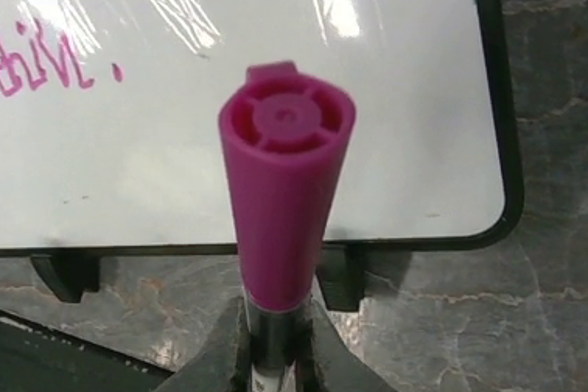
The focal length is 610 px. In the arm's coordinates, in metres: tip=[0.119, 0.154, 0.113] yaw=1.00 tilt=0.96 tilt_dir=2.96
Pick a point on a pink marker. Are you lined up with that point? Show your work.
Pink marker: pixel (285, 179)
Going straight down, the gripper lands at: (405, 281)
Gap right in the image ≈ 0.044 m (measured parallel to the ground, though from here the point appears left of the landing spot)
Gap up in the image ≈ 0.026 m
Image right, in the arm's axes = (cos(yaw), sin(yaw)) = (cos(1.00), sin(1.00)) = (0.540, 0.841)
Image up, in the arm's axes = (-sin(yaw), cos(yaw)) = (-0.841, 0.540)
Move = gap right × image right + gap up × image up = 0.044 × (0.540, 0.841) + 0.026 × (-0.841, 0.540) = (0.002, 0.051) m
New position = tip + move = (0.119, 0.154) + (0.002, 0.051) = (0.121, 0.205) m
Length of the move = √(0.002² + 0.051²) = 0.051 m
Lined up (within 0.02 m)? 0.051 ≥ 0.02, so no
